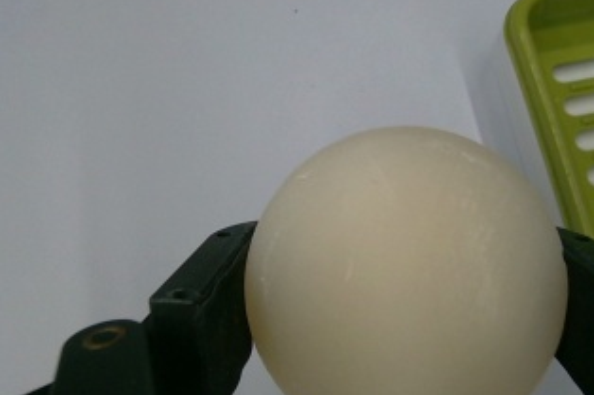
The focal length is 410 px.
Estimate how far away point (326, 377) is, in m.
0.069
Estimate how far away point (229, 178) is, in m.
0.197
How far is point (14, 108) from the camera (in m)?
0.210
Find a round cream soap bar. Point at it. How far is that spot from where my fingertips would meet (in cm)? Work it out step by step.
Where the fingertips would meet: pixel (387, 241), depth ~ 11.2 cm
Round cream soap bar: pixel (407, 280), depth ~ 6.6 cm
Ahead = object depth - fingertip depth = 6.6 - 11.2 = -4.6 cm
Right of the fingertips ~ 0.0 cm
Down from the fingertips ~ 0.4 cm
Distance = sqrt(ahead**2 + right**2 + down**2) = sqrt((-4.6)**2 + 0.0**2 + 0.4**2) = 4.6 cm
